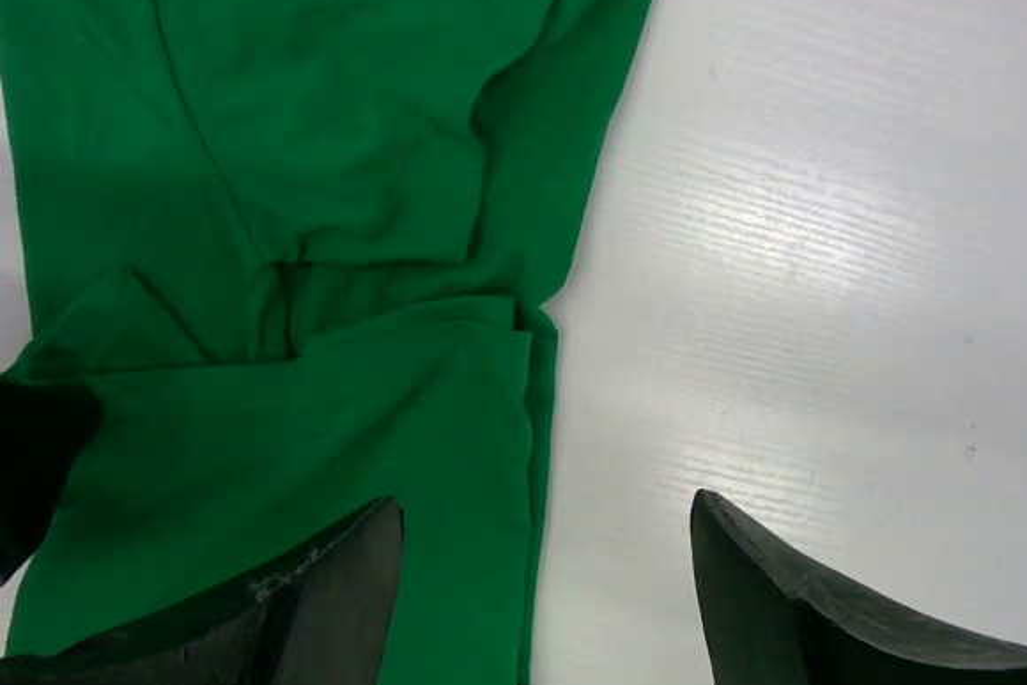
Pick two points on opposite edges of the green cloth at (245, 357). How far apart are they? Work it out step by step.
Actual span: about 20.8 cm
Edge pixels: (20, 357), (553, 357)
Apparent span = 553 - 20 = 533 px
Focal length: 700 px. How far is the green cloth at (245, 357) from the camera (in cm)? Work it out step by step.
Depth = focal length * actual span / apparent span = 700 * 20.8 / 533 = 27.3 cm
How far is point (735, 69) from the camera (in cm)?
24.7
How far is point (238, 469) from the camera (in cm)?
27.5
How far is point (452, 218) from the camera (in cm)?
25.2
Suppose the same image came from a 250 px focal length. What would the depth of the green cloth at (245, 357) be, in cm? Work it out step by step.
Depth = focal length * actual span / apparent span = 250 * 20.8 / 533 = 9.8 cm
